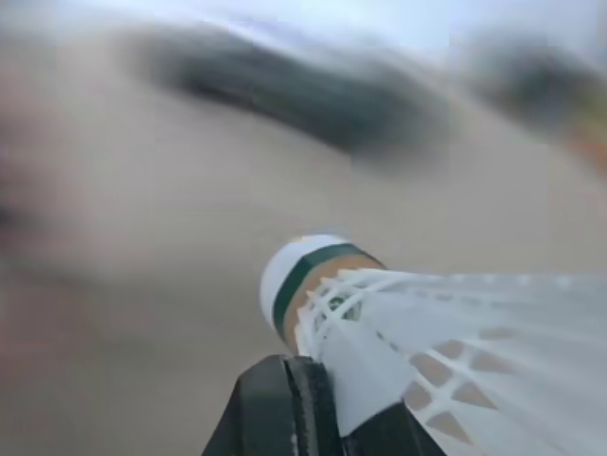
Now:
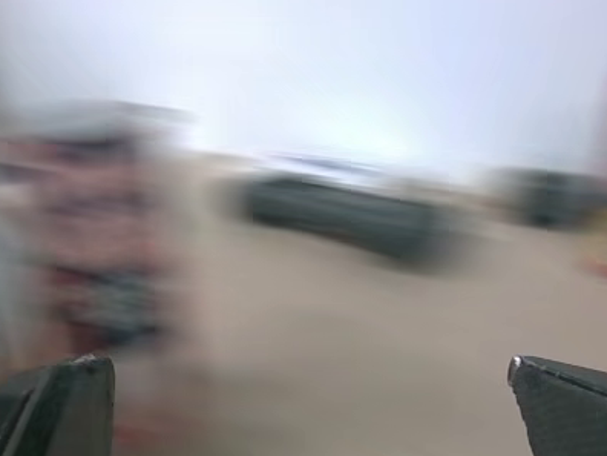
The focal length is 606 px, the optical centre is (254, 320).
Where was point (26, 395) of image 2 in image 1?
on the gripper
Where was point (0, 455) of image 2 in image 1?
on the gripper
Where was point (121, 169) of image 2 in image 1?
out of view
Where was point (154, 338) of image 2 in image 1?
out of view
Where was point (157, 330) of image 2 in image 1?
out of view
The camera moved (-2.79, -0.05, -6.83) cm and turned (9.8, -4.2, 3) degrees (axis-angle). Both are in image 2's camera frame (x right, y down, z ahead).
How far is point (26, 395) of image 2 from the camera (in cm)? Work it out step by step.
In image 1: it moves with the camera, so can't triangulate
Depth: about 7.5 cm
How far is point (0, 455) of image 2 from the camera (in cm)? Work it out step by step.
In image 1: it moves with the camera, so can't triangulate
Depth: about 6.4 cm
